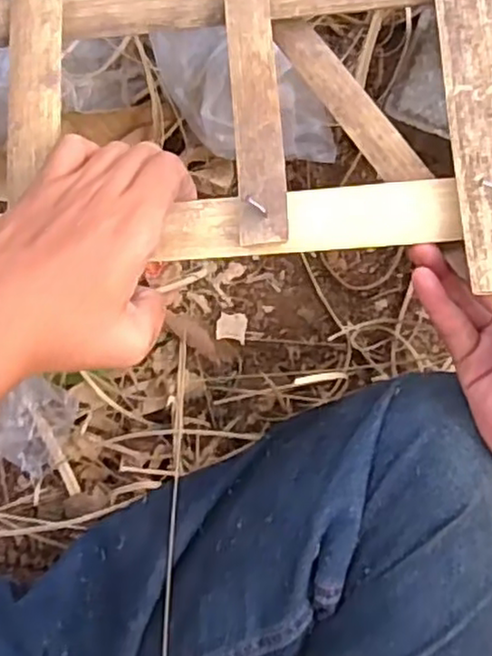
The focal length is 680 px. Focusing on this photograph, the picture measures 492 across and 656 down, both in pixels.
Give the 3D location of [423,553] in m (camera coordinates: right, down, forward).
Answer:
(0.089, 0.107, 0.356)

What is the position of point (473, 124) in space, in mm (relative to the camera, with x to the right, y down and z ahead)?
(111, -100, 316)

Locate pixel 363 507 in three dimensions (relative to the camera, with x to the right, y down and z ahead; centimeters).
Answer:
(6.2, 8.9, 37.3)

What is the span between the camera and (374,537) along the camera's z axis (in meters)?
0.37

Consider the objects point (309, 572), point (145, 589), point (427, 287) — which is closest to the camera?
point (427, 287)

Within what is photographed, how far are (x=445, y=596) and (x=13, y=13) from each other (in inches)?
14.99

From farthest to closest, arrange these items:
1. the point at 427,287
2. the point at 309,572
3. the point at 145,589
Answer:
the point at 145,589 → the point at 309,572 → the point at 427,287

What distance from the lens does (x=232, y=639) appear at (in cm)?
41.2

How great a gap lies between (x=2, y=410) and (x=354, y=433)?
0.822ft

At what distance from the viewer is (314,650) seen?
0.40m

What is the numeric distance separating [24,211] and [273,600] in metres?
0.24

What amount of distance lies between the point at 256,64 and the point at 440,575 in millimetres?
270

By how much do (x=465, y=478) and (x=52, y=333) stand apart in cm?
21.0

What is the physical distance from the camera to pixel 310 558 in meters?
0.38

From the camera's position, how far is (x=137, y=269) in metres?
0.32

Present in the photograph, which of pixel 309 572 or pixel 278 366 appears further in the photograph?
pixel 278 366

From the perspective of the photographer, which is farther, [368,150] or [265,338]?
[265,338]

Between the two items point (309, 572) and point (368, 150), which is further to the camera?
point (309, 572)

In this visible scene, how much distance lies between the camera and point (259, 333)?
1.565ft

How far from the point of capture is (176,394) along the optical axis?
1.566 feet

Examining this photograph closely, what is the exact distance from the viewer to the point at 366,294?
1.533ft

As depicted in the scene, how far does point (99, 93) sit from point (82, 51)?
1.18 inches

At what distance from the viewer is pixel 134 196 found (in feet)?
1.04
